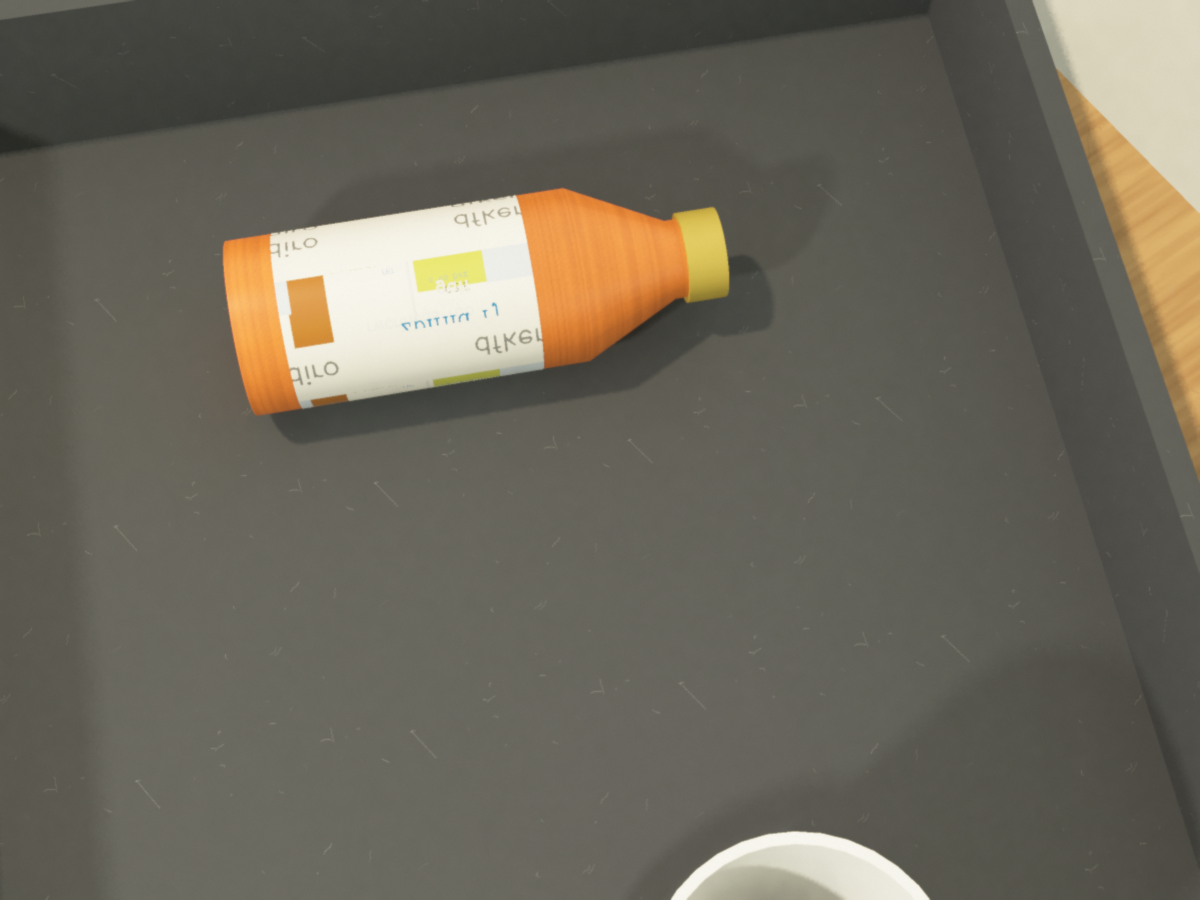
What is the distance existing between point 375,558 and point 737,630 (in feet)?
0.392

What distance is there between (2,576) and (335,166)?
0.184 meters

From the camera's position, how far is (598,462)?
1.970 ft

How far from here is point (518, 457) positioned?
1.972ft

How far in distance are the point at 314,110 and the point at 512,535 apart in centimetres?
18.2

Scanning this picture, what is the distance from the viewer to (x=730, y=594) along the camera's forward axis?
22.91 inches

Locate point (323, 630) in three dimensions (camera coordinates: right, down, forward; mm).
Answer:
(-88, 58, 576)

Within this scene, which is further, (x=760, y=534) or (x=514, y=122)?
(x=514, y=122)

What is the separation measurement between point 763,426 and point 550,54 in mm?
162

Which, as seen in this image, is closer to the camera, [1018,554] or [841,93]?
[1018,554]

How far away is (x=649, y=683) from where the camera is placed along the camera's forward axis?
57.0cm

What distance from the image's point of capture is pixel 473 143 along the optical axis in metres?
0.651

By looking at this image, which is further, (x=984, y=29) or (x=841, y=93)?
(x=841, y=93)

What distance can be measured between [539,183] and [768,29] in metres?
0.106

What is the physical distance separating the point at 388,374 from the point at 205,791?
0.464 ft

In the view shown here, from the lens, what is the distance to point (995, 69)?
0.610 metres

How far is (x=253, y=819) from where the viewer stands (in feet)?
1.810

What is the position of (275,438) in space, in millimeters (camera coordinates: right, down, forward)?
(-109, -4, 603)

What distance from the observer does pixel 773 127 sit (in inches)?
25.75

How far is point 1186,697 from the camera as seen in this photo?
1.753ft

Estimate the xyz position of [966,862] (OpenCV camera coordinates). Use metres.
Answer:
(0.111, 0.125, 0.548)
